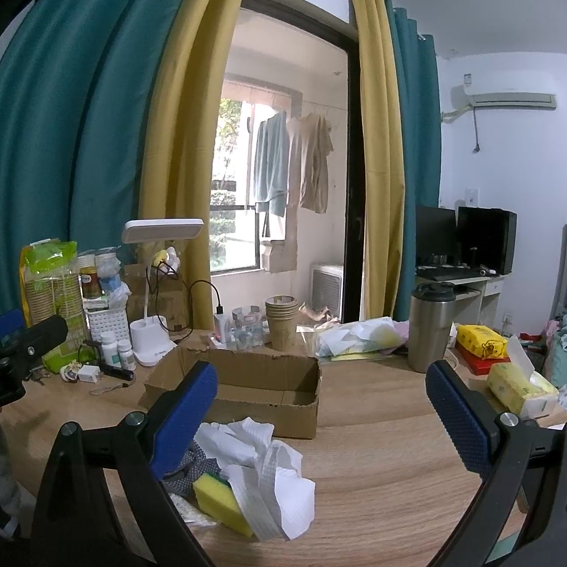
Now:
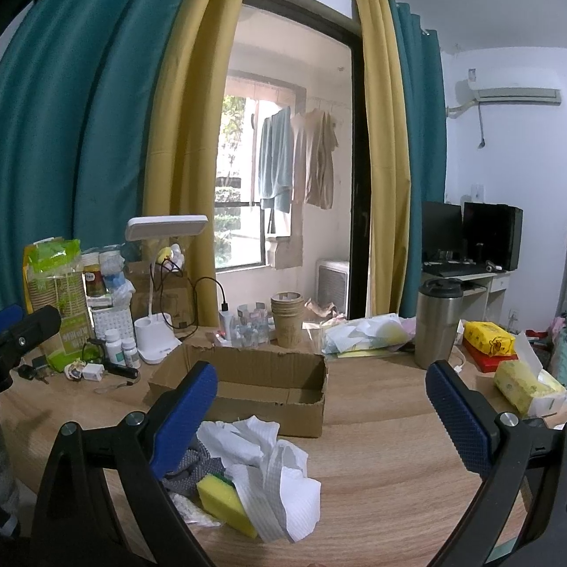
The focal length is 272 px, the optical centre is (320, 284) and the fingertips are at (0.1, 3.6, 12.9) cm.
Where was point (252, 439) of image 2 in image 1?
[247, 440]
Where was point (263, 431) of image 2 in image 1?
[258, 432]
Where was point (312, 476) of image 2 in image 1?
[306, 476]
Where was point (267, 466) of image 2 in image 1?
[261, 466]
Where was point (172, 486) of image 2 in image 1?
[169, 486]
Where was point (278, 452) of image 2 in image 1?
[272, 452]
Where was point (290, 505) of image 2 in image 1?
[285, 504]
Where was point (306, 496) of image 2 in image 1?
[300, 495]
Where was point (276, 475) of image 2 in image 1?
[271, 475]
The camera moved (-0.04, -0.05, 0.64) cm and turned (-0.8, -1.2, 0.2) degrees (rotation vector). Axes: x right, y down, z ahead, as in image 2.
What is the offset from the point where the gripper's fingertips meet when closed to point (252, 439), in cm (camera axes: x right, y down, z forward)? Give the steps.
Same point in image 1: (247, 440)
Lens distortion: too large to triangulate
Depth ≈ 29.6 cm
Right of the camera ≈ -8.6 cm
Down from the camera ≈ 19.6 cm
Offset = (right, down, depth) - fingertips = (-8.6, 19.6, 29.6) - (0.1, 3.6, 12.9) = (-8.7, 16.0, 16.7) cm
Would closing now pinch that exact spot? no
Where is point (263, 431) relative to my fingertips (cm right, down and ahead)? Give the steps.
Same point in image 1: (258, 432)
Lens distortion: too large to triangulate
Depth ≈ 29.7 cm
Right of the camera ≈ -7.1 cm
Down from the camera ≈ 18.2 cm
Offset = (right, down, depth) - fingertips = (-7.1, 18.2, 29.7) - (0.1, 3.6, 12.9) = (-7.2, 14.6, 16.8) cm
Would closing now pinch that exact spot? no
